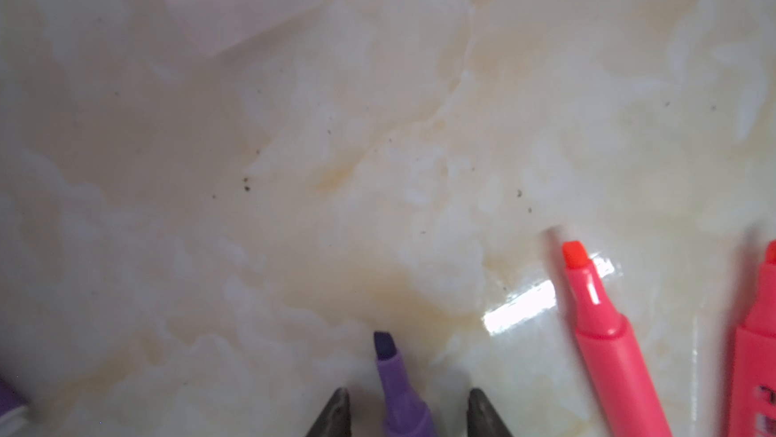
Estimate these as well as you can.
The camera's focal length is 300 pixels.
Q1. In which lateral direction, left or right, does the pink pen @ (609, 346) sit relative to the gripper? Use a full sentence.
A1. To bring the tool in line with the pink pen @ (609, 346), nudge it right.

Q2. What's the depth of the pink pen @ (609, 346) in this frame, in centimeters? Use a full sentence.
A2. In camera coordinates, the pink pen @ (609, 346) has a depth of 8.2 centimeters.

